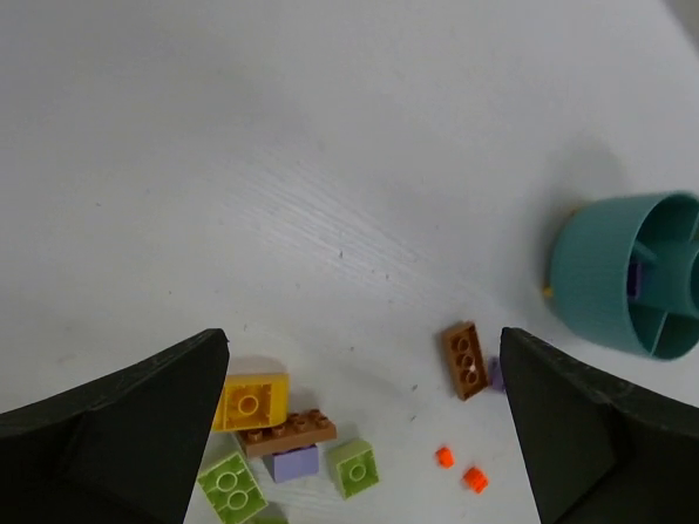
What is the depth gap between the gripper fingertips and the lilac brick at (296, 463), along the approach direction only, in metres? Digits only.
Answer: 0.023
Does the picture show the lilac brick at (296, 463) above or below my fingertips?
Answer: below
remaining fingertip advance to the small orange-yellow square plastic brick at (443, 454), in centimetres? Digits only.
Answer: 5.9
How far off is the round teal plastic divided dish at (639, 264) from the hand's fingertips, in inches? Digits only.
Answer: 13.0
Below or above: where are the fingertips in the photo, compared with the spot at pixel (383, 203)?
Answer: below
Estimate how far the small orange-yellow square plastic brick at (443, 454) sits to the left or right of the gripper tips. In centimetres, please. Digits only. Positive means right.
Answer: 6.4
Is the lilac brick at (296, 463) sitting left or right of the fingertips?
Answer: left
